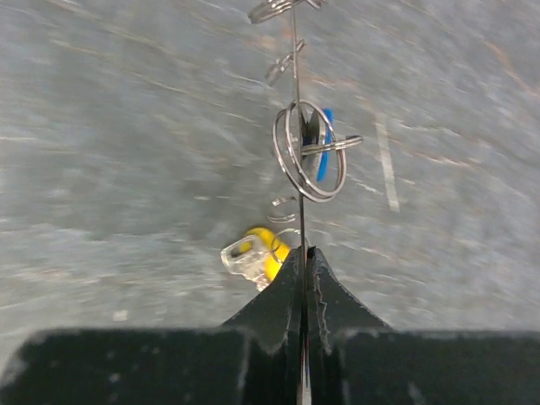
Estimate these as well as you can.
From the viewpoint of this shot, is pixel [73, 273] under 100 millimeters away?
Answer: No.
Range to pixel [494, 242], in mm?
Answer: About 332 millimeters.
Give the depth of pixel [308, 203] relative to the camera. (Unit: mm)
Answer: About 252 millimeters.
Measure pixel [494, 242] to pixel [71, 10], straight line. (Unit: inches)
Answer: About 13.4 inches.
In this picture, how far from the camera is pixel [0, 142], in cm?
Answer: About 18.8 centimeters.
